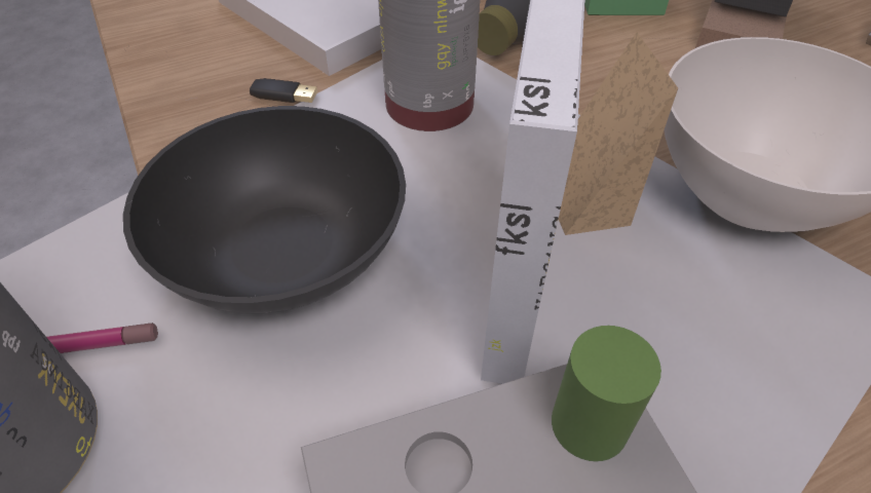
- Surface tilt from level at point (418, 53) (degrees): 90
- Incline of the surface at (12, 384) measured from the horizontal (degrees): 90
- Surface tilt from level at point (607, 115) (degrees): 67
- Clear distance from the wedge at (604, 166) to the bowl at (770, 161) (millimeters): 14
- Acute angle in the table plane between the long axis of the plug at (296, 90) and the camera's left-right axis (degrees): 11
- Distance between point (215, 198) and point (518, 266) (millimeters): 192
